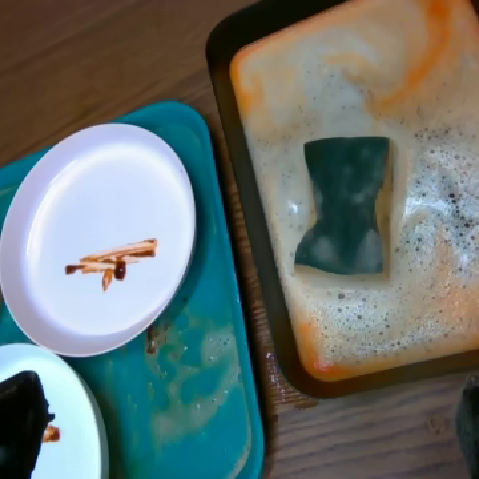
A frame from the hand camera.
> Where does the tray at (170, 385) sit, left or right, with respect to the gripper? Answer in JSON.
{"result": "left"}
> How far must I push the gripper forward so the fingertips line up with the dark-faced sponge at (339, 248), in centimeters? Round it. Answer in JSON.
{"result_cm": 16}
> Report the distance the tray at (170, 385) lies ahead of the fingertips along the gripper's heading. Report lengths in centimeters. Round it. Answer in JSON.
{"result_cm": 16}
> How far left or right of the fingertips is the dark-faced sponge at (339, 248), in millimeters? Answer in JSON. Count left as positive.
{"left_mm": -54}
